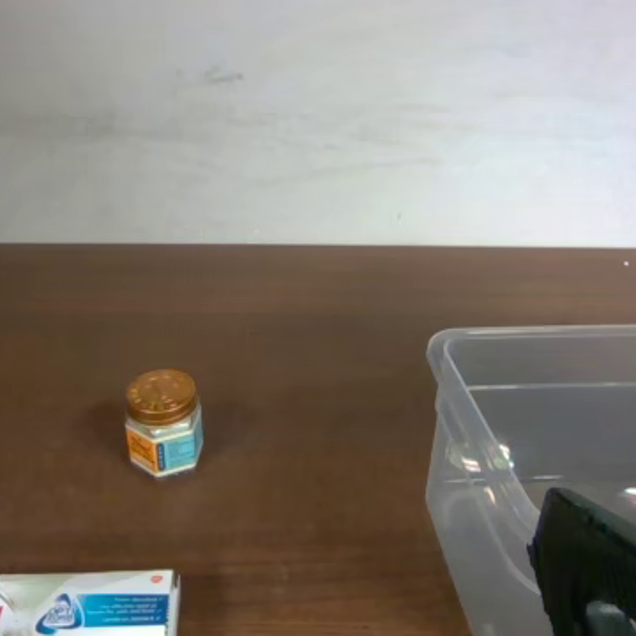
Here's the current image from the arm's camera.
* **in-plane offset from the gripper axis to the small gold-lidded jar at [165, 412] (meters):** left: 0.055 / down: 0.114
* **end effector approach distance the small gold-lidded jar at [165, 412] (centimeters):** 19.2
